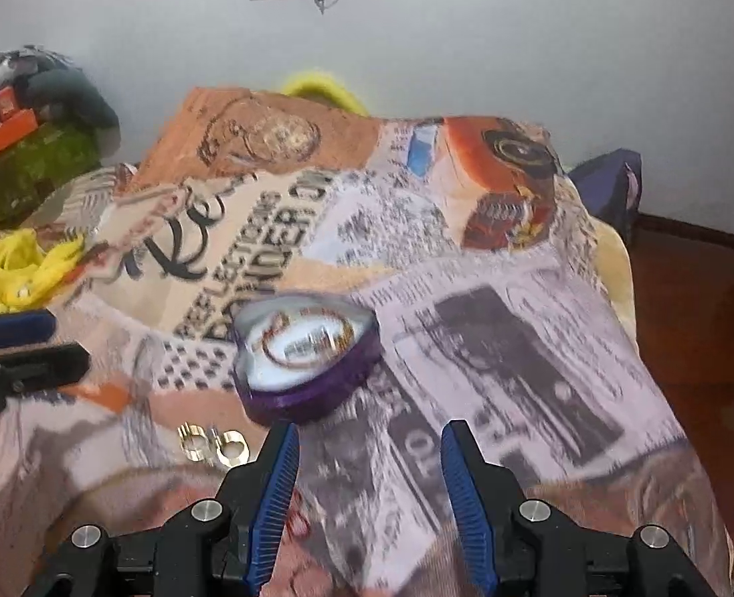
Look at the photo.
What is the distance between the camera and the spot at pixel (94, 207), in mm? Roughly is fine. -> 921 mm, roughly.
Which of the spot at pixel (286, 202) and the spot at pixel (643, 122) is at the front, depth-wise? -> The nearer one is the spot at pixel (286, 202).
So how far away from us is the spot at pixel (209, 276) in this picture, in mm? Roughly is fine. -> Around 369 mm.
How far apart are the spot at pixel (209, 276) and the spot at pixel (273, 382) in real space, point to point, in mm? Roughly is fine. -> That's roughly 178 mm.
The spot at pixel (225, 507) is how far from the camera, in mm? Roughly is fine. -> That's 73 mm.
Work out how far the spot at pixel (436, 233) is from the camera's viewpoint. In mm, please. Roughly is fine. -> Approximately 431 mm.
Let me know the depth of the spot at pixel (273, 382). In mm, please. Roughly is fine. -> Its depth is about 235 mm.
